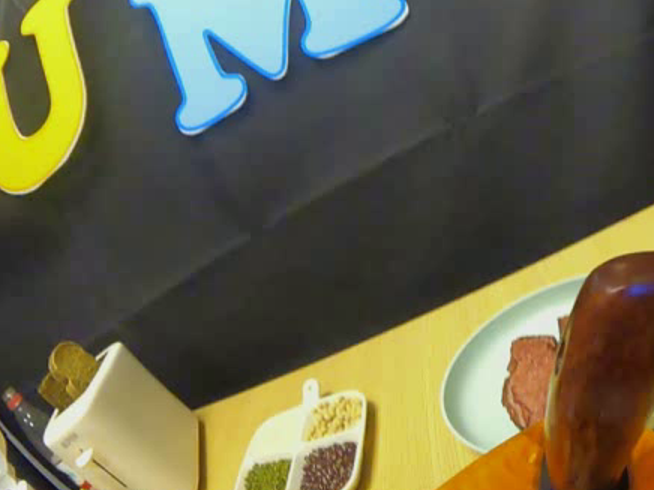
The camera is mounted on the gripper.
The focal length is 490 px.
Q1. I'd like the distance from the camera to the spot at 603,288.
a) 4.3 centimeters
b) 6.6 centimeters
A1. b

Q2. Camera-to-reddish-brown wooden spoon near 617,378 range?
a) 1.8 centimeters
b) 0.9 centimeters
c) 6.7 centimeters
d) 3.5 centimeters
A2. c

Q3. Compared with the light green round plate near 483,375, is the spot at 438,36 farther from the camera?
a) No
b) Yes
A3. b

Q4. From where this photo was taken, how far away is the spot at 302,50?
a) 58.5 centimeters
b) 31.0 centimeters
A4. a

